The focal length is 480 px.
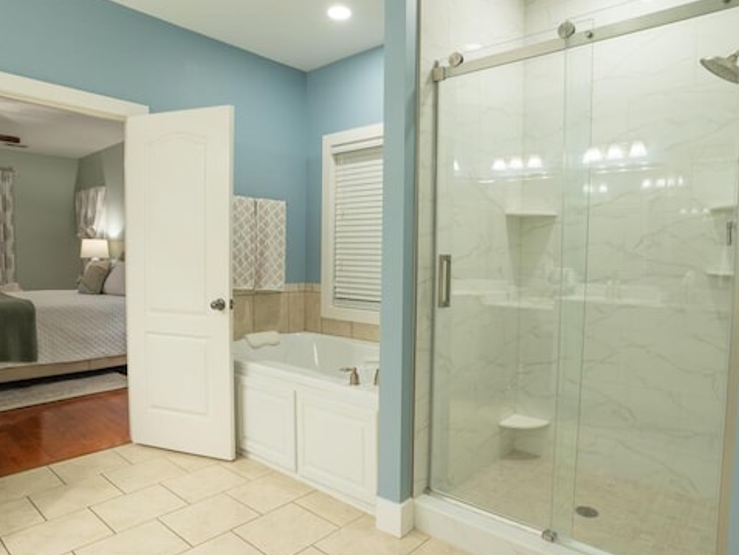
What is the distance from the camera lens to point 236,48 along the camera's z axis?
3584mm

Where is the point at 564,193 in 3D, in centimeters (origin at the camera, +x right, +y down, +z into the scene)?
(99, -43, 240)

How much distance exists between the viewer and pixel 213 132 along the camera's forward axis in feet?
9.38

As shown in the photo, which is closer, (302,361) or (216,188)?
(216,188)

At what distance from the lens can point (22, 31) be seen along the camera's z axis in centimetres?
269

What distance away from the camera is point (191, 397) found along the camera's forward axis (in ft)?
9.73

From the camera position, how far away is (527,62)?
2.54 metres

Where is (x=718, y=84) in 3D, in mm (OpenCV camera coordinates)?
(1587, -875, 2129)

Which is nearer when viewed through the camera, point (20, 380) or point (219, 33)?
point (219, 33)

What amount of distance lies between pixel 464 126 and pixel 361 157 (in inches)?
55.1

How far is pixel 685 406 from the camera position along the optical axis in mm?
2215

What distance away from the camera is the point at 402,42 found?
6.74 feet

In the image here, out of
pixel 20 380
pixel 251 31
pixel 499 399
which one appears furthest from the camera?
pixel 20 380

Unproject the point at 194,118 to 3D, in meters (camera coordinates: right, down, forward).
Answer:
(-1.02, -0.93, 2.90)

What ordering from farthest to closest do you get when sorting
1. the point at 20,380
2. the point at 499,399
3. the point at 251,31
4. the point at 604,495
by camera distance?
1. the point at 20,380
2. the point at 251,31
3. the point at 499,399
4. the point at 604,495

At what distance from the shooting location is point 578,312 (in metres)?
2.45

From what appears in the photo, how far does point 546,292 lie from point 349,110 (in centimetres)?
208

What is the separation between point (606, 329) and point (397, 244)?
4.25ft

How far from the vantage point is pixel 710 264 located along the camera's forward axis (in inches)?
83.7

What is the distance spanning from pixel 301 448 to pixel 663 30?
278 cm

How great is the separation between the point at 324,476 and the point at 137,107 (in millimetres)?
2491

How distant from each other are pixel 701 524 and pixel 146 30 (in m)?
3.95
